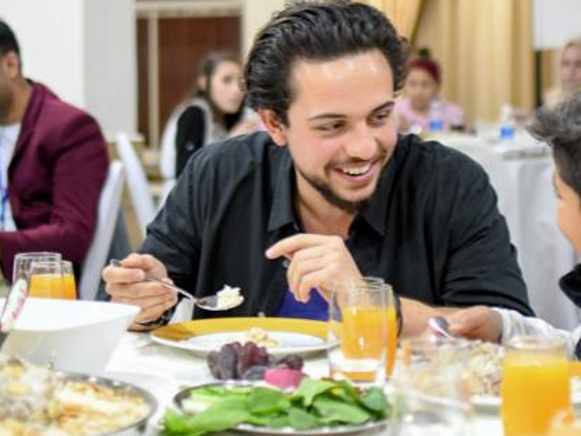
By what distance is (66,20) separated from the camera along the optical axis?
6197mm

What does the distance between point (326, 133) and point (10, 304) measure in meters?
0.90

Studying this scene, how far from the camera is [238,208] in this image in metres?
2.62

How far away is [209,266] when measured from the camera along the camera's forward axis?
8.57ft

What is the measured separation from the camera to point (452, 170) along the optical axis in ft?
8.44

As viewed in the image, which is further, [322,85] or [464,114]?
[464,114]

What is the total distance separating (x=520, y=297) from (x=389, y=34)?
594 millimetres

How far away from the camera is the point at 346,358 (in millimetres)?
1735

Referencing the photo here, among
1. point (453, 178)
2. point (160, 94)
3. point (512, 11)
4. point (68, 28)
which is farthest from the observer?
point (160, 94)

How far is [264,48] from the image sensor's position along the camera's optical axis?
8.56ft

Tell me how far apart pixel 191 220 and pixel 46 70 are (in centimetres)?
382

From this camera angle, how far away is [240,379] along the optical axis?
1.69 meters

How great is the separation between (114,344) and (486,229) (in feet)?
3.32

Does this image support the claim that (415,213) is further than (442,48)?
No

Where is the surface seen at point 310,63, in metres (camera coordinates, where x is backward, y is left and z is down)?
(-2.51, -0.04, -0.30)

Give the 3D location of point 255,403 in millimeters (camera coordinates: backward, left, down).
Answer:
(-1448, 39, 210)

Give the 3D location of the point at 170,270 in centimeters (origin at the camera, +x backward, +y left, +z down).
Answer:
(-262, 24, 11)

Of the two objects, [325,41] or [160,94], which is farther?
[160,94]

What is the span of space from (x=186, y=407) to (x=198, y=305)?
89 centimetres

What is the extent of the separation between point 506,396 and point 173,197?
4.46 feet

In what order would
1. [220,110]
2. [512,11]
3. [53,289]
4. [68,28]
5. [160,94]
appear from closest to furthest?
1. [53,289]
2. [68,28]
3. [220,110]
4. [512,11]
5. [160,94]

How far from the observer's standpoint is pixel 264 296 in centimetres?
255

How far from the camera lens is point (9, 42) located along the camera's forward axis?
434 centimetres
